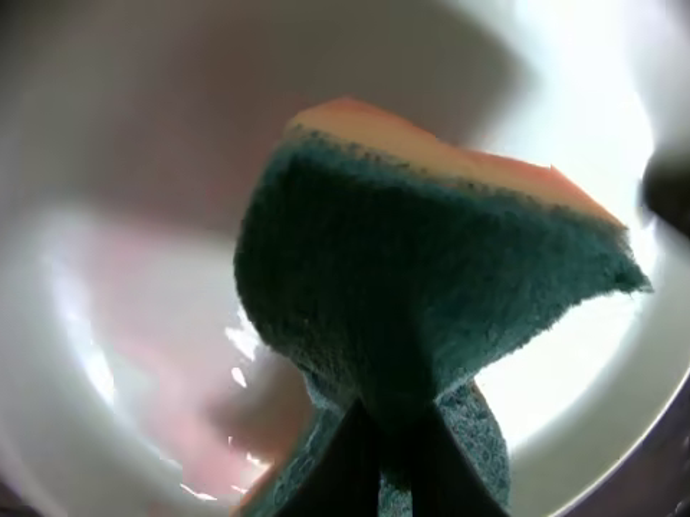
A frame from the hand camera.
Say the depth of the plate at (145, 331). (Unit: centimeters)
Approximately 12.2 cm.
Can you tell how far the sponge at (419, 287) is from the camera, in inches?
Its depth is about 2.9 in.
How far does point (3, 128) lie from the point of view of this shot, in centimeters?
Its depth is about 10.1 cm.
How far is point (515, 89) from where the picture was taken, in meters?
I'd say 0.113 m.
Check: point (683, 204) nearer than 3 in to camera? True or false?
False.
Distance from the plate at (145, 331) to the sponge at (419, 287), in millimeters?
My estimate is 79 mm.
